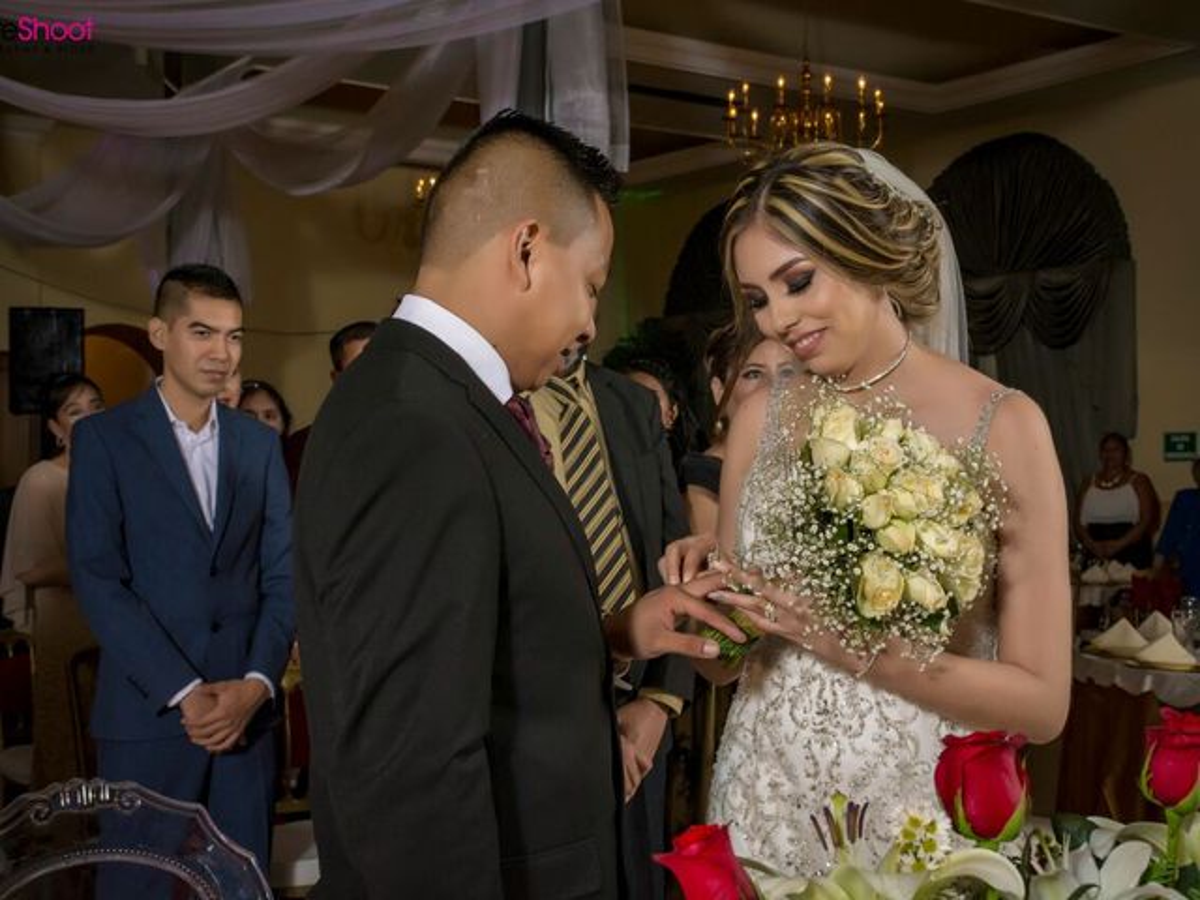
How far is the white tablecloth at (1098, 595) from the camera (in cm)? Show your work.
Opposite edges: (1075, 590), (1129, 588)
True size ≈ 33.6 cm
Size in the image = √((1129 - 1075)² + (590 - 588)²) = 54 px
Focal length ≈ 1530 px
Depth = focal length × true size / size in the image = 1530 × 33.6 / 54 = 952.0 cm
